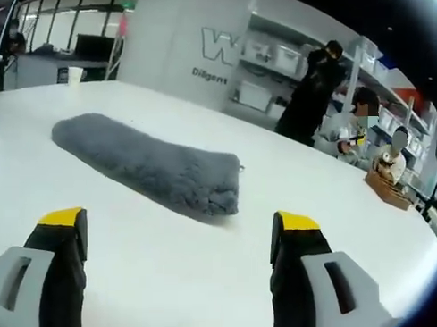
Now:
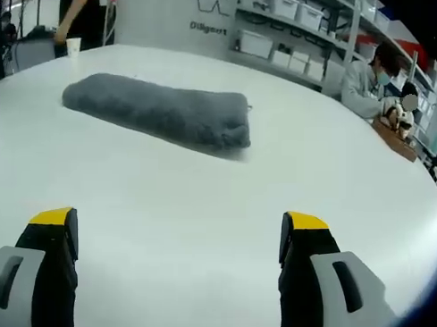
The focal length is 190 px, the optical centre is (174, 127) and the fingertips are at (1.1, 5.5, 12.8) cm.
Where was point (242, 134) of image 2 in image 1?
[229, 202]
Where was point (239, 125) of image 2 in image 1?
[227, 190]
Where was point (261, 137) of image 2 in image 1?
[250, 201]
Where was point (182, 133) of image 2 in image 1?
[168, 193]
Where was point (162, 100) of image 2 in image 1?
[151, 154]
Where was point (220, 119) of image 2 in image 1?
[208, 181]
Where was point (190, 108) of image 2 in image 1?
[179, 166]
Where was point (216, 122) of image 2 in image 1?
[204, 185]
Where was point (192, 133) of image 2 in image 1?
[178, 194]
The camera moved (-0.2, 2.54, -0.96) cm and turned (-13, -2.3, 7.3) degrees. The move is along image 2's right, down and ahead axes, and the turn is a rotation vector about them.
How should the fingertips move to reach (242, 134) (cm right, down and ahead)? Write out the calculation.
Match in image 1: (229, 202)
Lens distortion: too large to triangulate
Depth by eye ≈ 27.5 cm
Right of the camera ≈ 10.4 cm
Down from the camera ≈ 1.1 cm
From the fingertips = (right, down, depth) − fingertips = (10.4, 1.1, 27.5) − (1.1, 5.5, 12.8) = (9.3, -4.4, 14.7) cm
Between the fingers? no
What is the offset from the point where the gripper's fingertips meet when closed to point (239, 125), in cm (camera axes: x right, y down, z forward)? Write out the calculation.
Match in image 1: (227, 190)
Lens distortion: too large to triangulate
Depth by eye ≈ 30.2 cm
Right of the camera ≈ 10.8 cm
Down from the camera ≈ -0.2 cm
From the fingertips = (right, down, depth) − fingertips = (10.8, -0.2, 30.2) − (1.1, 5.5, 12.8) = (9.7, -5.7, 17.4) cm
Between the fingers? no
